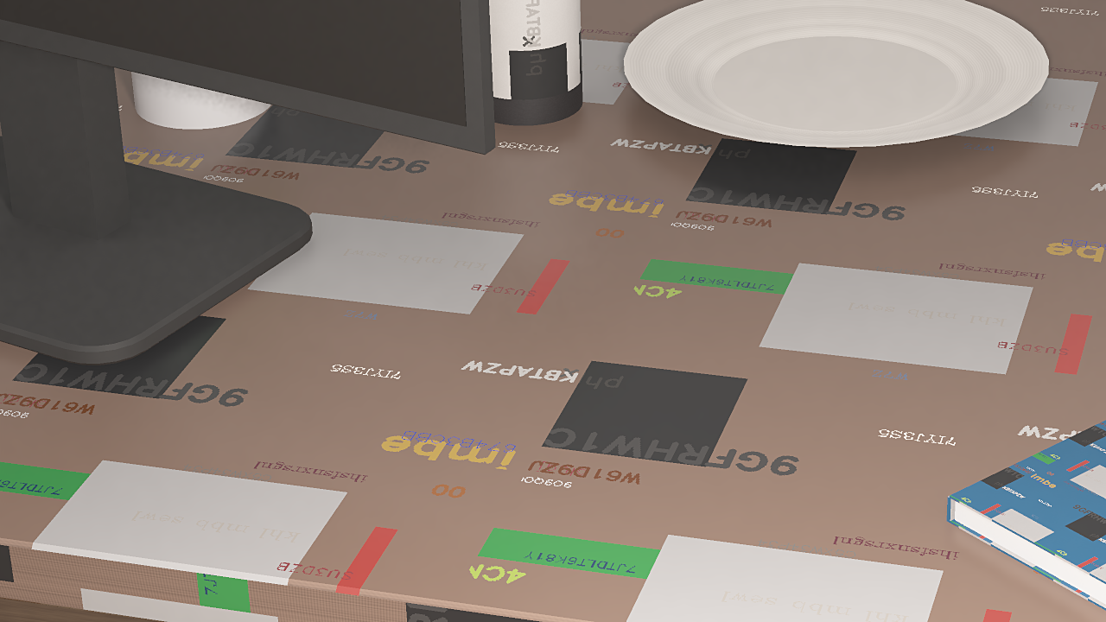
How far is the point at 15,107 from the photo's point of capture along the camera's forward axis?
4.436 feet

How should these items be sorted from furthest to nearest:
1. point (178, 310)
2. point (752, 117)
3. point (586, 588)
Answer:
point (752, 117) → point (178, 310) → point (586, 588)

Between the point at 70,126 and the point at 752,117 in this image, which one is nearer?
the point at 70,126

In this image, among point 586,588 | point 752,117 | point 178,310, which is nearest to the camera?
point 586,588

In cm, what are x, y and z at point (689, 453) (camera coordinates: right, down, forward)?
(5.8, 6.0, 118.3)

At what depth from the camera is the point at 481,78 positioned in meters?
1.175

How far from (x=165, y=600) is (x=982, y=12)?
2.152ft

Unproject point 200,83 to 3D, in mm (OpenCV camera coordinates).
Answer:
(-159, -103, 1265)

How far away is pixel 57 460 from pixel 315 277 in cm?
19.2

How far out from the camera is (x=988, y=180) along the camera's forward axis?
1410 mm

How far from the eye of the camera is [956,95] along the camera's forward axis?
4.903 ft

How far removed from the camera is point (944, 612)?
1.071m

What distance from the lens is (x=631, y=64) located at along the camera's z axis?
4.972ft

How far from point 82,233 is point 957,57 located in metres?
0.493

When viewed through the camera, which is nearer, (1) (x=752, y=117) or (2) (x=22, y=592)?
(2) (x=22, y=592)

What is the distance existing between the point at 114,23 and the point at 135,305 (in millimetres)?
130

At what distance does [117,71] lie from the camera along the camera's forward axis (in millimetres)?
1574

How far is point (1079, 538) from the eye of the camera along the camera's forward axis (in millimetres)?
1091

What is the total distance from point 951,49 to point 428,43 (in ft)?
1.489

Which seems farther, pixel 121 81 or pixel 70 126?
pixel 121 81

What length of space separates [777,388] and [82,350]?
0.313m

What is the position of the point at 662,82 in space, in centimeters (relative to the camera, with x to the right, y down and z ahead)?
(5.9, -12.3, 150.2)

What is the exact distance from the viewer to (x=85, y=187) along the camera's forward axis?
1349mm
